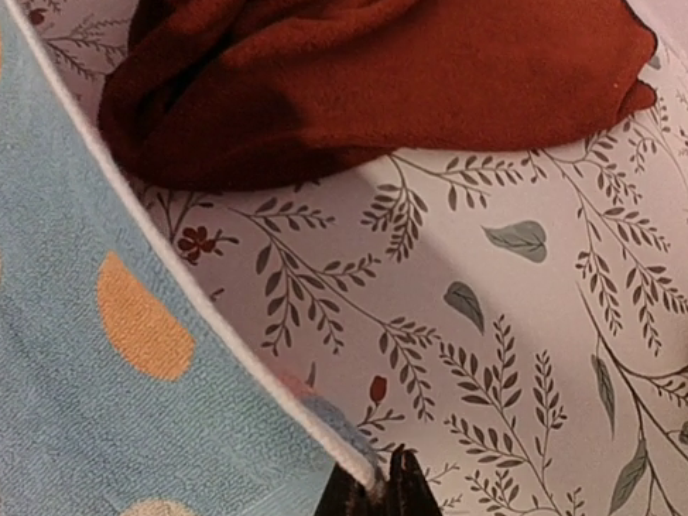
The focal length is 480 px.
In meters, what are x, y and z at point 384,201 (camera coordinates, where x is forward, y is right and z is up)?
(0.187, 0.016, 0.022)

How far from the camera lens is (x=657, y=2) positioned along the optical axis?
0.25 meters

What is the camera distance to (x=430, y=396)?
0.577ft

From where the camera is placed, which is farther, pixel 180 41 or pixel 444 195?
pixel 444 195

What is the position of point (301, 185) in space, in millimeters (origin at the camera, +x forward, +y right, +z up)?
(181, -16, 27)

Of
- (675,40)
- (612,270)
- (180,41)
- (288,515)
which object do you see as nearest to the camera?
(288,515)

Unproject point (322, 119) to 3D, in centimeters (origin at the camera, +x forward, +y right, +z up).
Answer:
(17.5, -0.8, 5.1)

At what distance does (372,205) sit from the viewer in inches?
7.30

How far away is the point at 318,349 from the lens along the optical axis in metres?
0.17

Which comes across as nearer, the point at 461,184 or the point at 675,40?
the point at 461,184

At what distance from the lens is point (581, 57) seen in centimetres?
20.9

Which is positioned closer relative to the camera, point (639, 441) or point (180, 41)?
point (180, 41)

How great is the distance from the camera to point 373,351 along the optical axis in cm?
17.5

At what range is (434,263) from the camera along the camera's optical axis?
0.610ft

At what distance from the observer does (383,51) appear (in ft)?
0.62

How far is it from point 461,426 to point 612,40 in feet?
0.70

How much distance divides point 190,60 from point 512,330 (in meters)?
0.17

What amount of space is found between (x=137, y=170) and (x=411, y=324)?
0.381ft

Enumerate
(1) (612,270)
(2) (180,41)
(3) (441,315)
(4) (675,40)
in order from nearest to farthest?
(2) (180,41) → (3) (441,315) → (1) (612,270) → (4) (675,40)

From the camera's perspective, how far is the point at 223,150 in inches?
6.54

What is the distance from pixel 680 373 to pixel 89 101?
0.30 m

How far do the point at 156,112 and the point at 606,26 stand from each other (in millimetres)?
237

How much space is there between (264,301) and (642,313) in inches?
6.90
